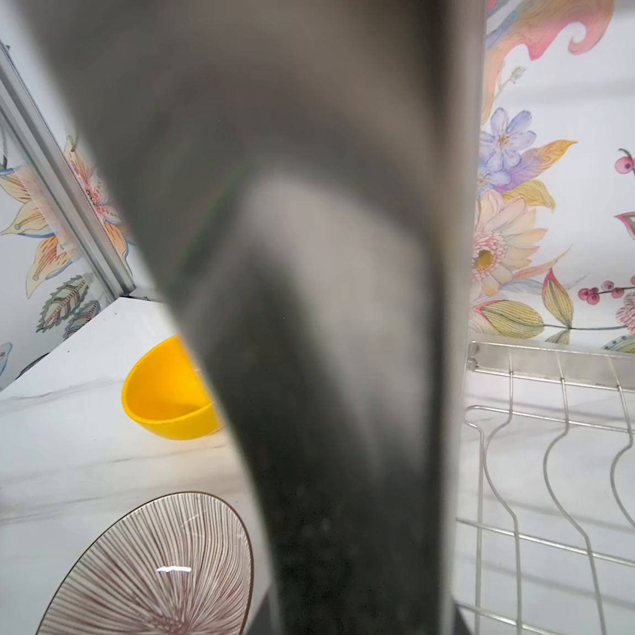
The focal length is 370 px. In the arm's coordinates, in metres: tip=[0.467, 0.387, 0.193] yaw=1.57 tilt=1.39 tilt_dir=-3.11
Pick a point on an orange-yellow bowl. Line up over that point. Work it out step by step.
Orange-yellow bowl: at (165, 395)
Going straight down, the gripper lands: below the image
Gap right in the image ≈ -0.200 m
Gap up in the image ≈ 0.196 m
Image right, in the arm's axes = (cos(yaw), sin(yaw)) = (cos(1.57), sin(1.57)) = (0.001, 1.000)
Image up, in the arm's axes = (-sin(yaw), cos(yaw)) = (-1.000, 0.001)
Move = gap right · image right + gap up · image up = -0.200 · (0.001, 1.000) + 0.196 · (-1.000, 0.001) = (-0.196, -0.200) m
New position = tip + move = (0.467, 0.387) + (-0.196, -0.200) = (0.271, 0.187) m
Length of the move = √((-0.196)² + (-0.200)²) = 0.280 m
Already lined up (within 0.02 m)? 0.280 ≥ 0.02, so no
